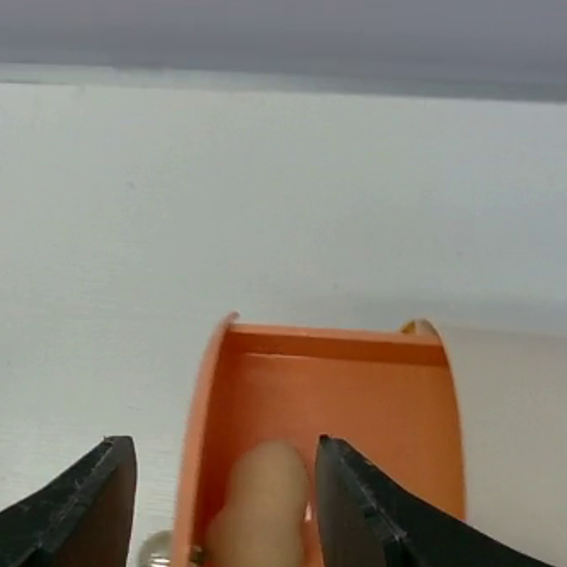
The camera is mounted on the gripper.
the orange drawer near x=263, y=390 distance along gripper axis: 9.5 centimeters
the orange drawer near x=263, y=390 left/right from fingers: right: 1.7 centimeters
